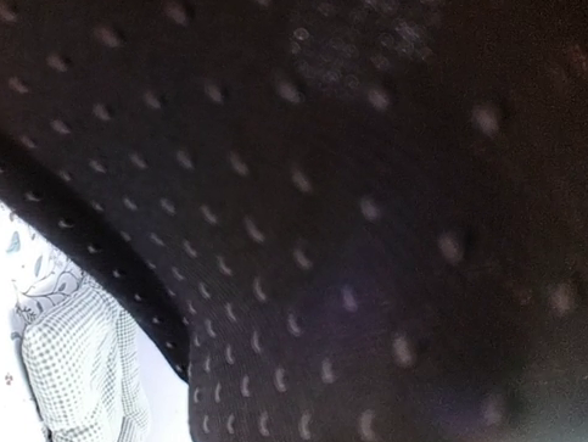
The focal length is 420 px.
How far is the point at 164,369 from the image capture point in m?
0.727

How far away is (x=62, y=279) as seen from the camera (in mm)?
422

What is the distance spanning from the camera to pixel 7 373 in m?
0.263

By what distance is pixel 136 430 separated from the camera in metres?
0.586

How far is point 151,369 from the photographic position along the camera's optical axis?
72.4 centimetres

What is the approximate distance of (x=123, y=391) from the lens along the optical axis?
598mm

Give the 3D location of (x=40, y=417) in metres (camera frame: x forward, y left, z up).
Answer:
(0.315, 0.238, -0.191)

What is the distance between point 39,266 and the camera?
35.1cm

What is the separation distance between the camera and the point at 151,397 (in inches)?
27.93

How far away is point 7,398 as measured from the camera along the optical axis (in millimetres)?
258
